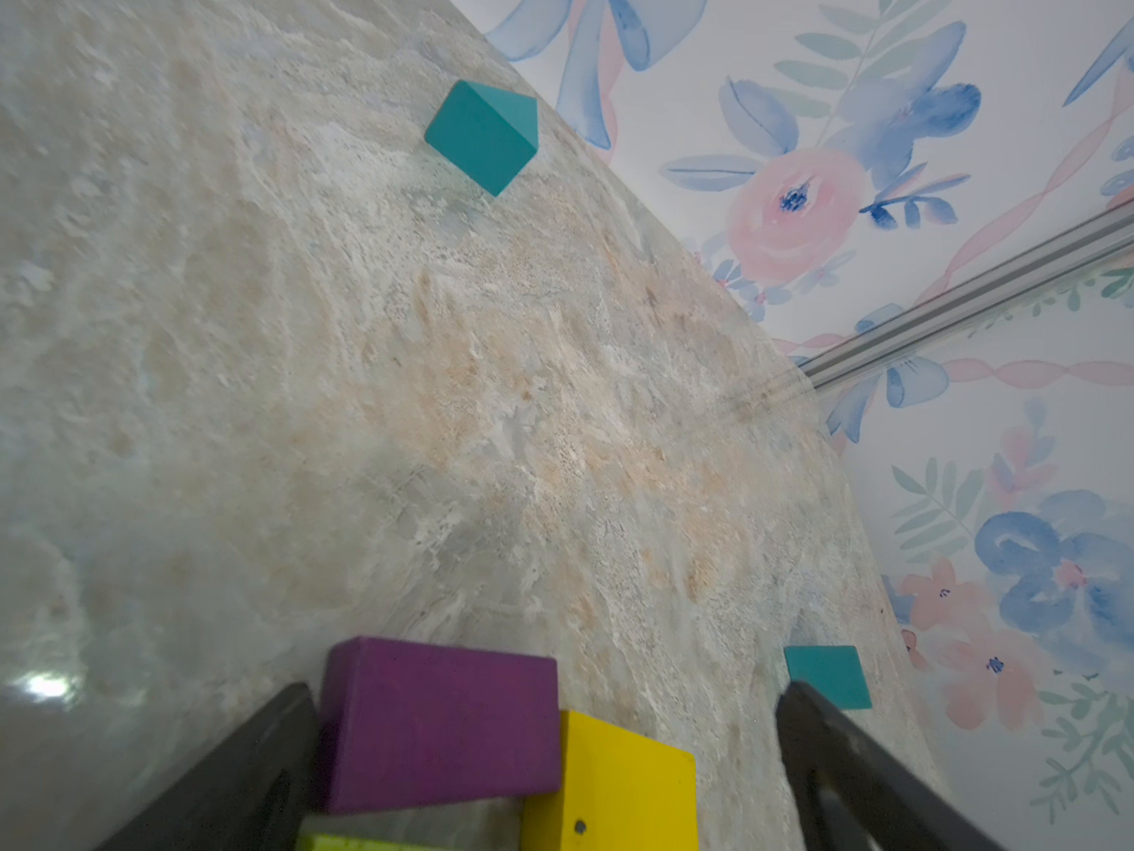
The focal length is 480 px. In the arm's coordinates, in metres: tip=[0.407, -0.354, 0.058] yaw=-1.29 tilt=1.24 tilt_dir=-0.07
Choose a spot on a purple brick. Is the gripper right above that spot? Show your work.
Purple brick: at (437, 725)
Spot straight below the gripper: (473, 713)
Gap right in the picture ≈ -0.009 m
Gap up in the picture ≈ -0.003 m
Picture right, in the arm's axes = (cos(yaw), sin(yaw)) = (cos(-1.29), sin(-1.29)) = (0.277, -0.961)
Picture up, in the arm's axes = (-sin(yaw), cos(yaw)) = (0.961, 0.277)
Move = gap right · picture right + gap up · picture up = -0.009 · (0.277, -0.961) + (-0.003) · (0.961, 0.277) = (-0.005, 0.008) m
Target = tip + move = (0.407, -0.354) + (-0.005, 0.008) = (0.402, -0.346) m
Distance to move = √((-0.005)² + 0.008²) = 0.009 m
Lined up (within 0.02 m)? 0.009 < 0.02, so yes
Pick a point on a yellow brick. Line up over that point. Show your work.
Yellow brick: at (609, 783)
Spot straight below the gripper: (473, 713)
Gap right in the picture ≈ 0.051 m
Gap up in the picture ≈ -0.012 m
Picture right, in the arm's axes = (cos(yaw), sin(yaw)) = (cos(-1.29), sin(-1.29)) = (0.277, -0.961)
Picture up, in the arm's axes = (-sin(yaw), cos(yaw)) = (0.961, 0.277)
Move = gap right · picture right + gap up · picture up = 0.051 · (0.277, -0.961) + (-0.012) · (0.961, 0.277) = (0.003, -0.052) m
Target = tip + move = (0.407, -0.354) + (0.003, -0.052) = (0.410, -0.406) m
Distance to move = √(0.003² + (-0.052)²) = 0.052 m
Lined up already (within 0.02 m)? 0.052 ≥ 0.02, so no
